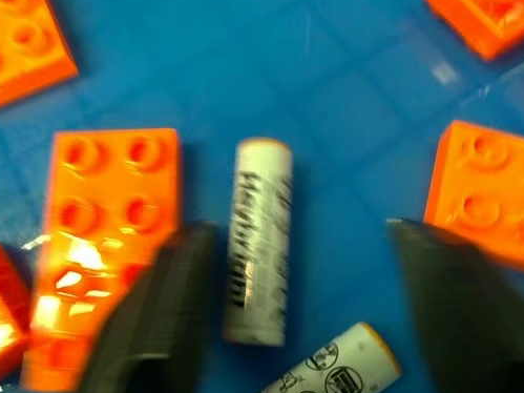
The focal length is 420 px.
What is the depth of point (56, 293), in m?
0.095
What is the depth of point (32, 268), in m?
0.108
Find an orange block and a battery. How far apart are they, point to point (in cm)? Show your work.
Orange block: pixel (6, 52), depth ≈ 11.7 cm
Battery: pixel (258, 241), depth ≈ 10.0 cm
Gap across the image ≈ 8.9 cm
Depth gap = 11.7 − 10.0 = 1.7 cm
Distance = √(gap across the image² + depth gap²) = √(8.9² + 1.7²) = 9.1 cm
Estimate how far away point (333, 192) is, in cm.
11.2
